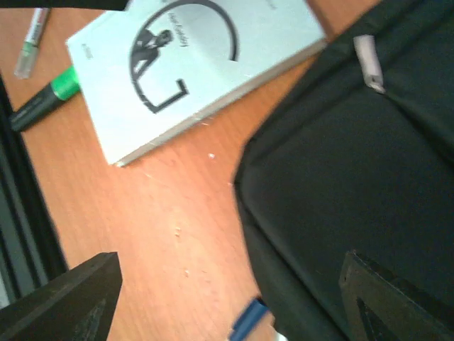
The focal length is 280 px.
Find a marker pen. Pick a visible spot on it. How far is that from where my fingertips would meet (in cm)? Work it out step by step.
Where the fingertips would meet: pixel (230, 268), depth ≈ 9.5 cm
Marker pen: pixel (64, 87), depth ≈ 28.9 cm
Forward = object depth − fingertip depth = 28.9 − 9.5 = 19.4 cm
Right of the fingertips ≈ -17.2 cm
Down from the fingertips ≈ -12.1 cm
Total distance = √(forward² + right² + down²) = √(19.4² + (-17.2)² + (-12.1)²) = 28.6 cm
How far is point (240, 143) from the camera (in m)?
0.241
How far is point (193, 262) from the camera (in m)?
0.241
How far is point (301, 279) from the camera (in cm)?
15.6
